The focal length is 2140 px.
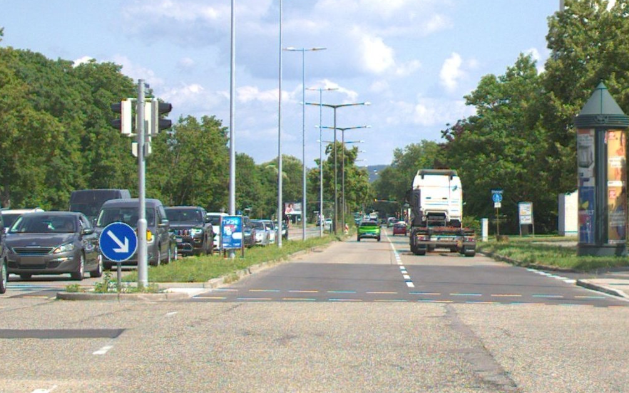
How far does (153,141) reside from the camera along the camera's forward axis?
35.5m

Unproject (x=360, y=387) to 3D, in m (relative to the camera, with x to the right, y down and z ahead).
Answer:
(0.34, 1.40, 15.85)

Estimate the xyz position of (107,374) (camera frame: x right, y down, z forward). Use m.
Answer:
(-1.60, 1.37, 16.61)

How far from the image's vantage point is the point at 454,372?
56.4 ft

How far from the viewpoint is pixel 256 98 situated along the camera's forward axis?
190 ft

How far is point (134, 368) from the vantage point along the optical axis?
17186 millimetres

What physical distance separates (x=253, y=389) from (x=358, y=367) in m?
2.02

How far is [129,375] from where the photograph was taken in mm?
16659

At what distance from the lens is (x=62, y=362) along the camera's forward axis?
17.8 meters

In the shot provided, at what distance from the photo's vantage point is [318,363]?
17923 mm

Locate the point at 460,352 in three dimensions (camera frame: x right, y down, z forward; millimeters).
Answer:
(1329, 1407, 19408)

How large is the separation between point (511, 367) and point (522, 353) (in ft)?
4.52

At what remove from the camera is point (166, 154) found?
35482mm

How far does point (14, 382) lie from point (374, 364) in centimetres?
331

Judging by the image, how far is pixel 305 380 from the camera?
53.6 ft
